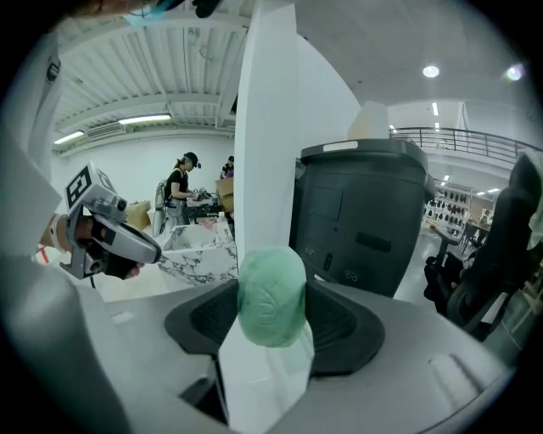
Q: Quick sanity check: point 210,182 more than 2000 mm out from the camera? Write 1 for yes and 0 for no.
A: 1
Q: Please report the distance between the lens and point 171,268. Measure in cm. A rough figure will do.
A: About 58 cm from the camera.
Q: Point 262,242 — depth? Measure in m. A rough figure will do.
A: Looks like 0.58 m.
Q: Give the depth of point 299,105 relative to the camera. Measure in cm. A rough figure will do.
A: The depth is 48 cm.
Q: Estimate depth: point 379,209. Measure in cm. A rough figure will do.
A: It's 33 cm away.
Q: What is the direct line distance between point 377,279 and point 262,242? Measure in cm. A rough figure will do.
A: My estimate is 48 cm.
